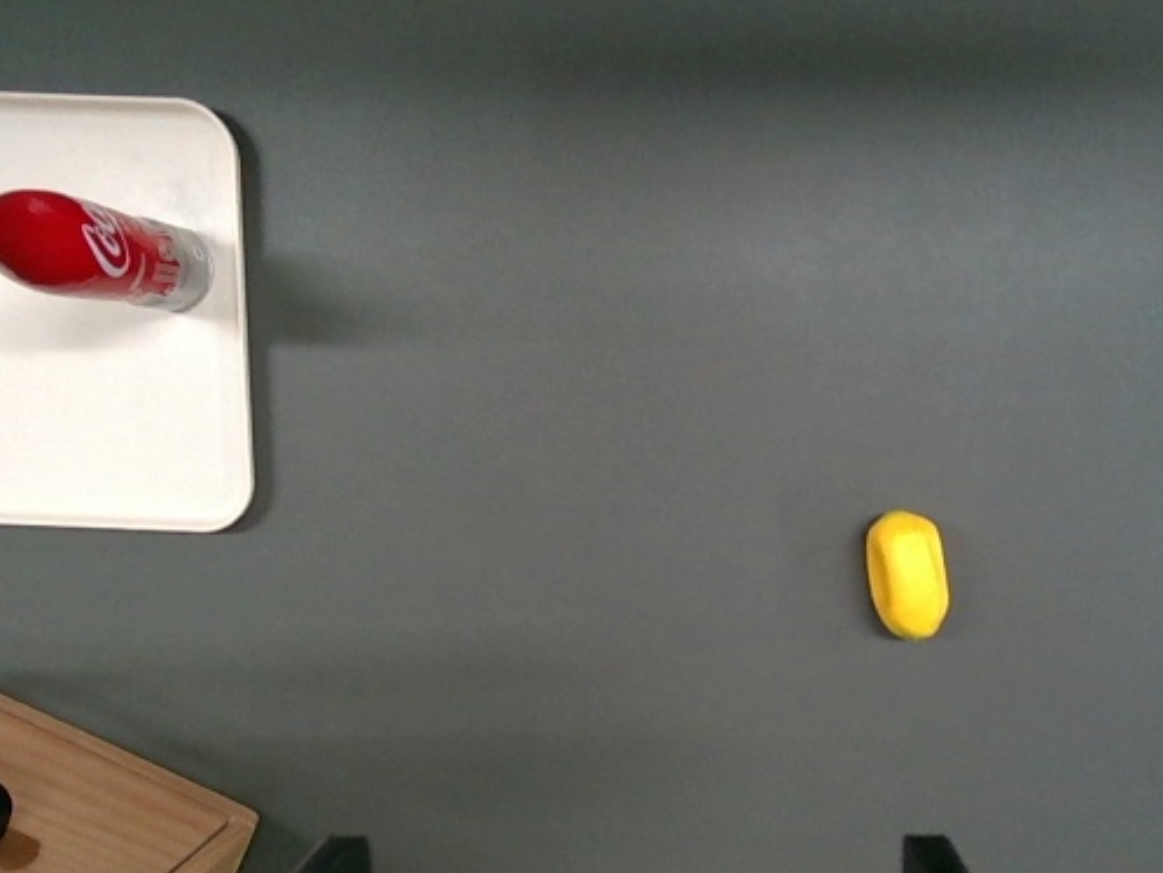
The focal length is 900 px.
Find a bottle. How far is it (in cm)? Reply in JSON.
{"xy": [68, 246], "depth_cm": 44.9}
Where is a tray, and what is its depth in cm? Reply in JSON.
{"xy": [78, 414], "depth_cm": 58.1}
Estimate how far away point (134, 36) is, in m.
0.542
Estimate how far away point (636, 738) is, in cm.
61.3
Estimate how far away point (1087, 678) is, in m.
0.603
